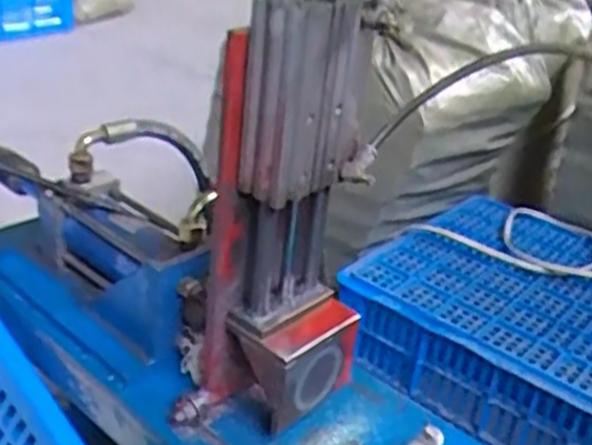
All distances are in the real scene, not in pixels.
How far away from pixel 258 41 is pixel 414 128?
0.527 meters

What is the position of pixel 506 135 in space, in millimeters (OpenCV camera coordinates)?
(324, -133, 1142)

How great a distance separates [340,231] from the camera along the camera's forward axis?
111.0 cm

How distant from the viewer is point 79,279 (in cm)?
75.9

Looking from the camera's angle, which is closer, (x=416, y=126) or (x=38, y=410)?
(x=38, y=410)

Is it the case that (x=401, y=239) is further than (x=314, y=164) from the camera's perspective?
Yes

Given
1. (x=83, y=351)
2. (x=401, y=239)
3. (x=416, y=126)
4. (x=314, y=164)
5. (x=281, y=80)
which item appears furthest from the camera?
(x=401, y=239)

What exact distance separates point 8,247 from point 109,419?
0.791 ft

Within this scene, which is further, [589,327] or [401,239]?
[401,239]

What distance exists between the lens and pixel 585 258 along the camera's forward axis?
1.171 m

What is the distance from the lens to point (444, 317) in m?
1.003

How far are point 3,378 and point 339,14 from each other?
20.37 inches

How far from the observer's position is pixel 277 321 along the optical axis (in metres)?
0.578

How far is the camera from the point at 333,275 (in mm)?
1083

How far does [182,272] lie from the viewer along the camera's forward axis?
617mm

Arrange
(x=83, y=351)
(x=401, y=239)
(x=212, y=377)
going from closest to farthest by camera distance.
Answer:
(x=212, y=377) < (x=83, y=351) < (x=401, y=239)

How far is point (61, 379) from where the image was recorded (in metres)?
0.737

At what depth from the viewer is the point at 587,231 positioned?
1.227m

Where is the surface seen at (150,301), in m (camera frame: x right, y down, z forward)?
(-0.126, 0.069, 0.636)

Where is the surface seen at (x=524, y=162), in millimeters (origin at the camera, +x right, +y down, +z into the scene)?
(422, -112, 1373)

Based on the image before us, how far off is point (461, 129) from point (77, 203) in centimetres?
53.8

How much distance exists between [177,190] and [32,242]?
0.585ft

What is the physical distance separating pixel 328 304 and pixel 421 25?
1.877ft
